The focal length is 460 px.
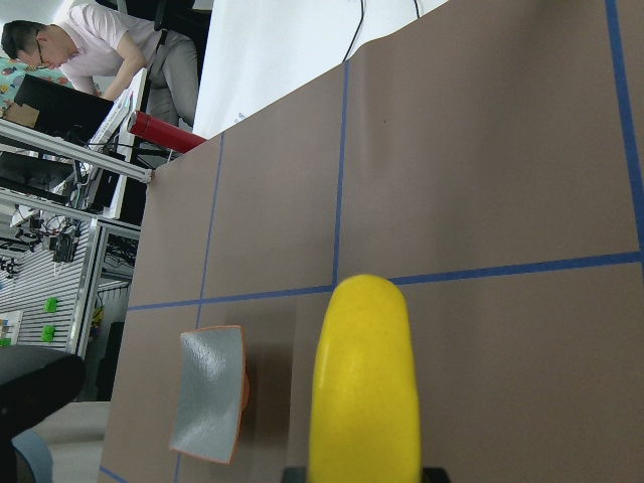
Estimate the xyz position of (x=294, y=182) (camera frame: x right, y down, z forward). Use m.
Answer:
(-0.051, -0.104, 0.846)

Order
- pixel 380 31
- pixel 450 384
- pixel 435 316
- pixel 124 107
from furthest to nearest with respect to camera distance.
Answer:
pixel 124 107 → pixel 380 31 → pixel 435 316 → pixel 450 384

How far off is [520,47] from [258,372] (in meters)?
0.625

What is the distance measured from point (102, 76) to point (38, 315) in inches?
50.38

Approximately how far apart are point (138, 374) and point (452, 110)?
0.949 metres

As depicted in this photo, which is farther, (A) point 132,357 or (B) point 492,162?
(A) point 132,357

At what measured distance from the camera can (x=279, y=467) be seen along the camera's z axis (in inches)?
27.76

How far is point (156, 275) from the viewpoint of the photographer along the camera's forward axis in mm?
1192

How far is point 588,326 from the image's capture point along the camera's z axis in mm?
443

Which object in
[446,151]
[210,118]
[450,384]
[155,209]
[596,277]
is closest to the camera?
[596,277]

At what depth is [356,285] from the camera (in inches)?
7.65

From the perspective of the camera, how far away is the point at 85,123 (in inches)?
78.82

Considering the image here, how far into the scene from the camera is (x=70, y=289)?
1.805 m

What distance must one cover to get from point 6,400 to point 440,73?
2.069 ft

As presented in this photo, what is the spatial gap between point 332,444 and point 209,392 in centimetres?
70.2

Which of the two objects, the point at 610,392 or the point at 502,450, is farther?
the point at 502,450

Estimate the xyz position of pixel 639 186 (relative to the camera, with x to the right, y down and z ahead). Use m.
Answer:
(0.300, -0.050, 0.438)

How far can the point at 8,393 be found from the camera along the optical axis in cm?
16.0

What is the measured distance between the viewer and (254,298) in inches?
33.74

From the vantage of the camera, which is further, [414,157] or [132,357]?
[132,357]

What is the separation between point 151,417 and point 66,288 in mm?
1039

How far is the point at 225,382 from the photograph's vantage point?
2.513 feet

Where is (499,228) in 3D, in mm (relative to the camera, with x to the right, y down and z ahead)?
(203, -13, 532)
